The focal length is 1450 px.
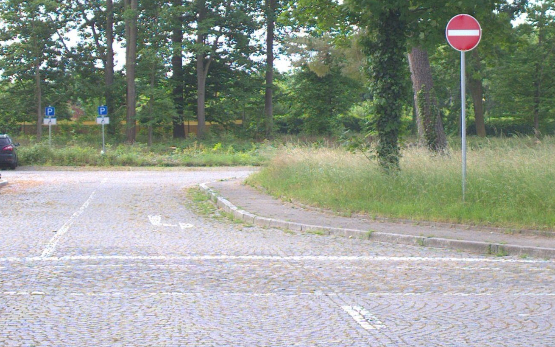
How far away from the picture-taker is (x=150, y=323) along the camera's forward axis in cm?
1142

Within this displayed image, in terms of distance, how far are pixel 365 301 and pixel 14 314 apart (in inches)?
125

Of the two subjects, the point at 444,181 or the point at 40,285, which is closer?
the point at 40,285

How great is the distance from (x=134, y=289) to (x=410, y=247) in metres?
7.25

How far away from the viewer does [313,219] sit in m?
24.7

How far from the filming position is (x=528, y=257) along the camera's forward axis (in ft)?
62.0

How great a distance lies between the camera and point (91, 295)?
13.5 m

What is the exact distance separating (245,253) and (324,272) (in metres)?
2.67

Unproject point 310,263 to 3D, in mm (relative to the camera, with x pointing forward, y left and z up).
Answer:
(17272, -390, -1062)

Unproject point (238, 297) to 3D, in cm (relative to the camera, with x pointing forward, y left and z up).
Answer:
(1337, 36, -113)

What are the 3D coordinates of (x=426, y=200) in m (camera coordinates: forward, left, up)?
(25.25, -2.59, -0.47)

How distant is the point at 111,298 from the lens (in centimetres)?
1309

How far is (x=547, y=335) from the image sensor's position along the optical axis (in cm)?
1109

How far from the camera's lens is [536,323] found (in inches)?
463

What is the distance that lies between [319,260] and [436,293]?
12.2 feet

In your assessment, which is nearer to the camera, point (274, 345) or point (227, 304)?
point (274, 345)

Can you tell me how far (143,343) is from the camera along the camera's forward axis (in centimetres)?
1038

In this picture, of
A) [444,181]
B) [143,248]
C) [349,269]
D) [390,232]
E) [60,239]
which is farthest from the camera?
[444,181]

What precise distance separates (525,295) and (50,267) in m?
5.57

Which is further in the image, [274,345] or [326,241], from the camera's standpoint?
[326,241]

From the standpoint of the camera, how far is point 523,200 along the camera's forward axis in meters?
22.1

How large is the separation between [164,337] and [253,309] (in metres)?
1.90

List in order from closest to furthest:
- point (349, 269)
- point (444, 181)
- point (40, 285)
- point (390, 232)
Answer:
point (40, 285)
point (349, 269)
point (390, 232)
point (444, 181)
